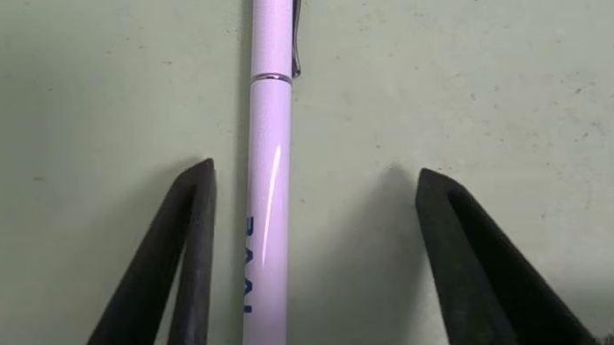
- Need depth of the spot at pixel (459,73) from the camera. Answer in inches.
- The camera is 5.4 inches from the spot at pixel (459,73).
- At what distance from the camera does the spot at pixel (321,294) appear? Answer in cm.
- Looks like 12.4 centimetres.
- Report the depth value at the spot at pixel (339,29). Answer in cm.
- 13.6 centimetres.
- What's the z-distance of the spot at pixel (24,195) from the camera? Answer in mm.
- Around 118 millimetres.
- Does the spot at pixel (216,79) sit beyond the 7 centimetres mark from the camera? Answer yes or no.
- yes
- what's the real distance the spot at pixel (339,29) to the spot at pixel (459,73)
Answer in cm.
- It's about 3.0 centimetres.
